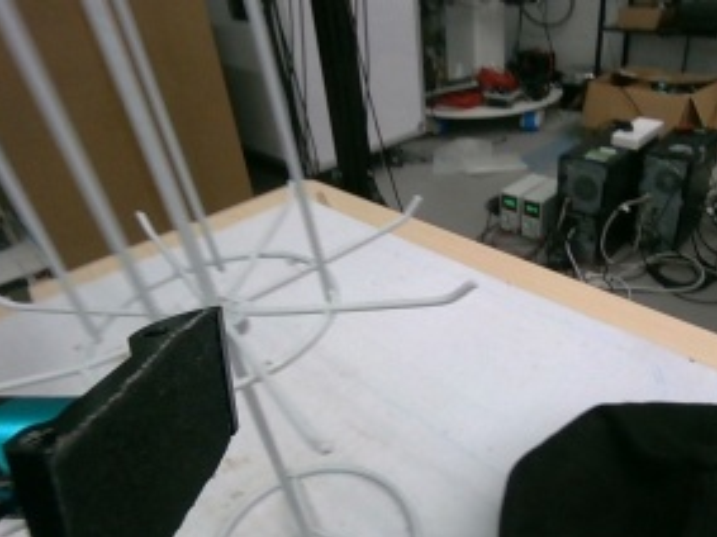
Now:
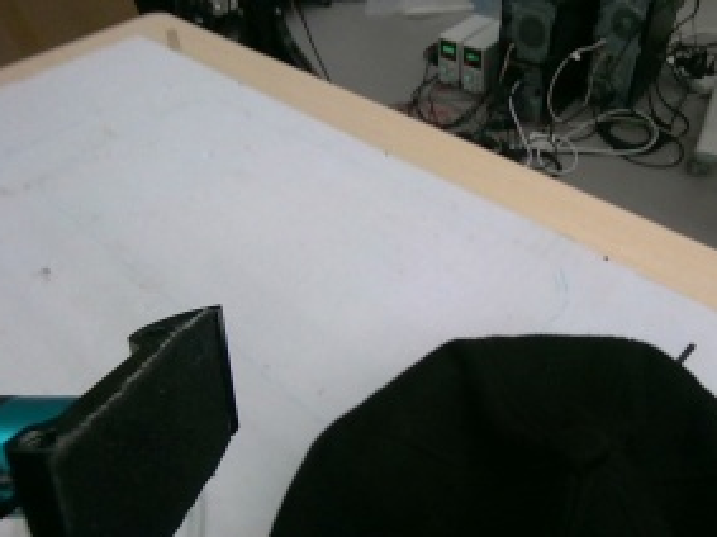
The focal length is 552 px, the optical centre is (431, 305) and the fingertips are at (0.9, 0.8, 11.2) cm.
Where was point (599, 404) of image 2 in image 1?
[711, 442]
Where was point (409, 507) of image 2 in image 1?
[591, 502]
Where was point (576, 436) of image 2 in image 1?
[703, 453]
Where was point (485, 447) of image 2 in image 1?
[636, 466]
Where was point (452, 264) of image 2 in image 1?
[574, 363]
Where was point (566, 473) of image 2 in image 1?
[701, 472]
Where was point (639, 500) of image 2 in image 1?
out of view
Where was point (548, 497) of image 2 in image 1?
[690, 488]
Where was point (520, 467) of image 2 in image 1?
[665, 475]
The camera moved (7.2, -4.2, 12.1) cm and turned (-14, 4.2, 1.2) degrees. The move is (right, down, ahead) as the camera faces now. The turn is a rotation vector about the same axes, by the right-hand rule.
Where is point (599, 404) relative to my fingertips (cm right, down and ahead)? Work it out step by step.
In image 1: (711, 442)
Lens distortion: small
Without the rotation = (711, 442) rotated by (14, -4.2, -1.2) degrees = (656, 297)
Disparity in y = 297 - 404 = -107 px
Pixels from centre = 297 - 305 = -8 px
Depth = (focal length × move down - pixels from centre × move ahead) / disparity = (552 × (-4.2) - (-8) × 12.1) / (-107) = (-2318.4 - (-96.8)) / (-107) = -2221.6 / (-107) = 20.8 cm
Right of the camera = (x - centre x) × depth / focal length = (599 - 431) × 20.8 / 552 = 6.3 cm
Down from the camera = (y - centre y) × depth / focal length = (404 - 305) × 20.8 / 552 = 3.7 cm
Offset = (right, down, depth) - fingertips = (6.3, 3.7, 20.8) - (0.9, 0.8, 11.2) = (5.4, 2.9, 9.6) cm
Is that point where the fingertips would close? no
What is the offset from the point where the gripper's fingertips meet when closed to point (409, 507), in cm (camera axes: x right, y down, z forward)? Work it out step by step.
In image 1: (591, 502)
Lens distortion: small
Without the rotation = (591, 502) rotated by (14, -4.2, -1.2) degrees = (543, 355)
Disparity in y = 355 - 507 = -152 px
Pixels from centre = 355 - 305 = 50 px
Depth = (focal length × move down - pixels from centre × move ahead) / disparity = (552 × (-4.2) - 50 × 12.1) / (-152) = (-2318.4 - 605) / (-152) = -2923.4 / (-152) = 19.2 cm
Right of the camera = (x - centre x) × depth / focal length = (409 - 431) × 19.2 / 552 = -0.8 cm
Down from the camera = (y - centre y) × depth / focal length = (507 - 305) × 19.2 / 552 = 7.0 cm
Offset = (right, down, depth) - fingertips = (-0.8, 7.0, 19.2) - (0.9, 0.8, 11.2) = (-1.7, 6.2, 8.0) cm
Is that point where the fingertips would close? no
